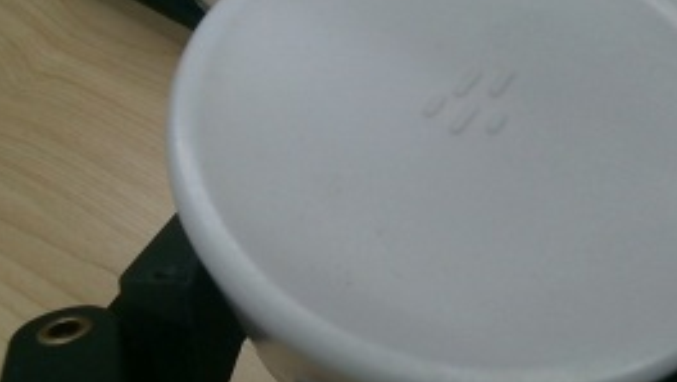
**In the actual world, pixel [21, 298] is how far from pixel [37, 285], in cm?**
0.6cm

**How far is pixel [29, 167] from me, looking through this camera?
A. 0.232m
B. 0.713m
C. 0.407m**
A

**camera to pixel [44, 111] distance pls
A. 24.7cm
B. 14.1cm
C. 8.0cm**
A

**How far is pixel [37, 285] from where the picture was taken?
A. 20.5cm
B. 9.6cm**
A

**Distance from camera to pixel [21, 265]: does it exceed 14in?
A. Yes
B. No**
B

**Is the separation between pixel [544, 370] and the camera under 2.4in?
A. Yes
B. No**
A

